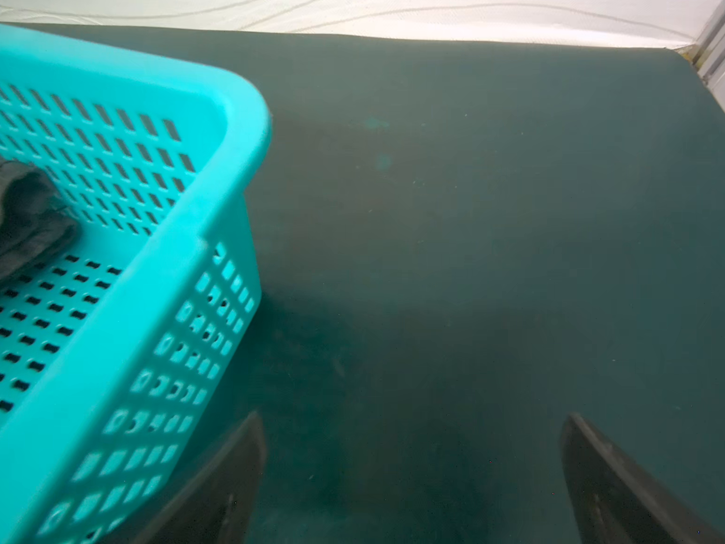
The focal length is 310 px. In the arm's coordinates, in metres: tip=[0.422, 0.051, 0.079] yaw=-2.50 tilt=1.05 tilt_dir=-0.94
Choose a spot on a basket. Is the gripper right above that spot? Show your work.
Basket: pixel (236, 116)
Spot straight below the gripper: (397, 456)
Offset right in the picture ≈ -0.062 m
Offset up in the picture ≈ 0.095 m
Picture right, in the arm's axes = (cos(yaw), sin(yaw)) = (cos(-2.50), sin(-2.50)) = (-0.801, -0.598)
Picture up, in the arm's axes = (-sin(yaw), cos(yaw)) = (0.598, -0.801)
Move = offset right × picture right + offset up × picture up = -0.062 × (-0.801, -0.598) + 0.095 × (0.598, -0.801) = (0.106, -0.039) m
New position = tip + move = (0.422, 0.051) + (0.106, -0.039) = (0.528, 0.012) m
Length of the move = √(0.106² + (-0.039)²) = 0.113 m
Lined up (within 0.02 m)? 0.113 ≥ 0.02, so no
